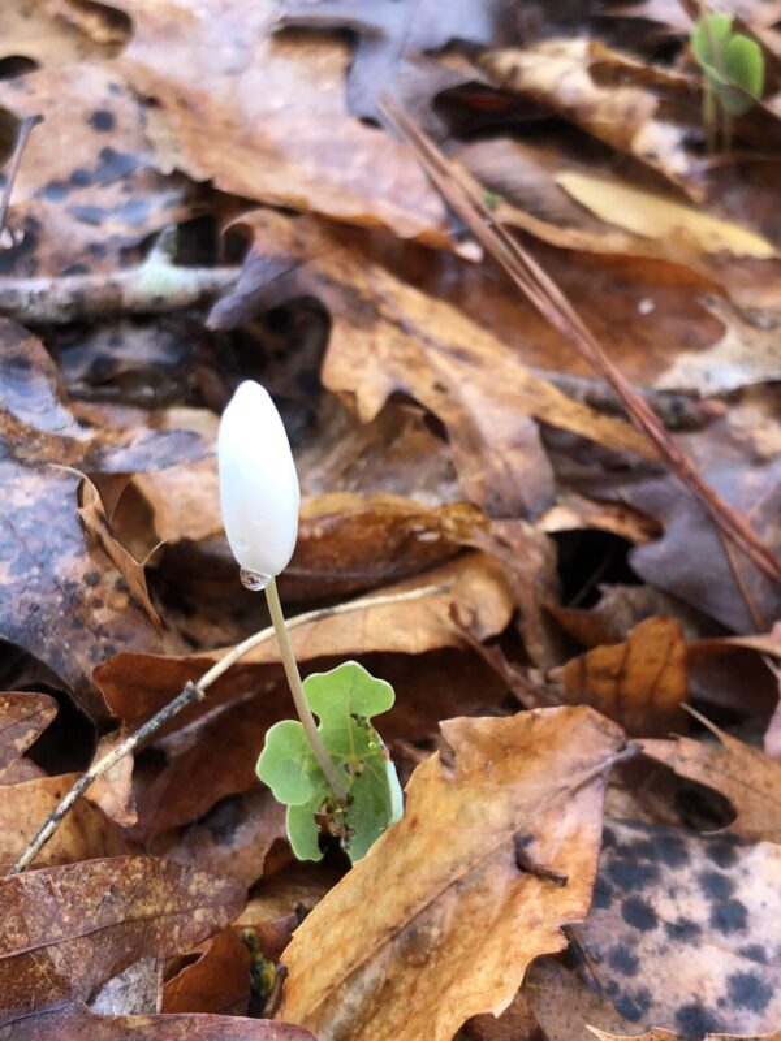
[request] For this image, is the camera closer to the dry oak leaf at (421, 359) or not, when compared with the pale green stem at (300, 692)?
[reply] no
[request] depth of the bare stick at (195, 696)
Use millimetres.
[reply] It's roughly 269mm from the lens.
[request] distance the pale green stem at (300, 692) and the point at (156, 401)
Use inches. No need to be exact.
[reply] Around 5in, point to point.
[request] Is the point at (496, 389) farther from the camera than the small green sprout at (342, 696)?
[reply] yes
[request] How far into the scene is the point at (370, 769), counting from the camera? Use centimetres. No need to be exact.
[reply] Around 27cm.
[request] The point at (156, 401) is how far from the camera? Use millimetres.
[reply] Around 356mm.
